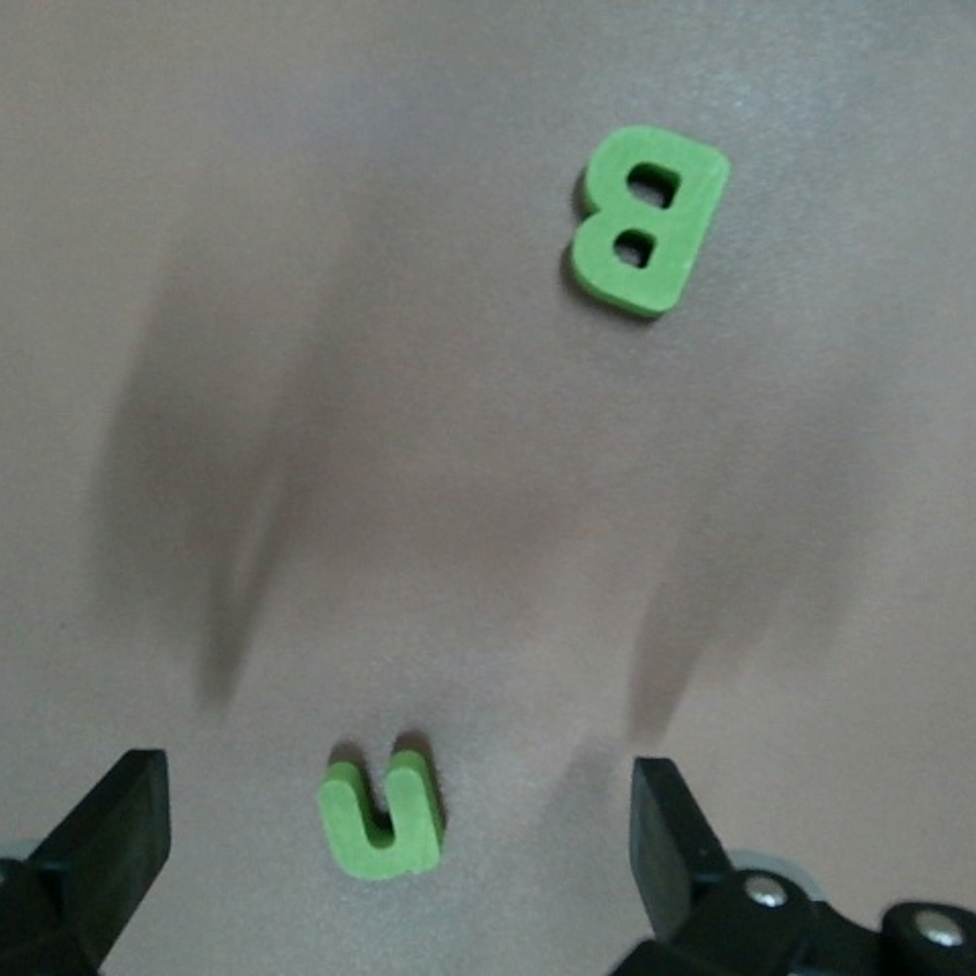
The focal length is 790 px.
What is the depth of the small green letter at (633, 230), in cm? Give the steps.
Physical size ≈ 3.2 cm
Edge pixels: (605, 302), (672, 134)
Size in pixels = √((672 - 605)² + (302 - 134)²) = 181 px
Distance = focal length · physical size / size in pixels = 790 · 3.2 / 181 = 14.0 cm
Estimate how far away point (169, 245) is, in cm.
15.8
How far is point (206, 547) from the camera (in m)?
0.166
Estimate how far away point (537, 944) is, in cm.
17.3
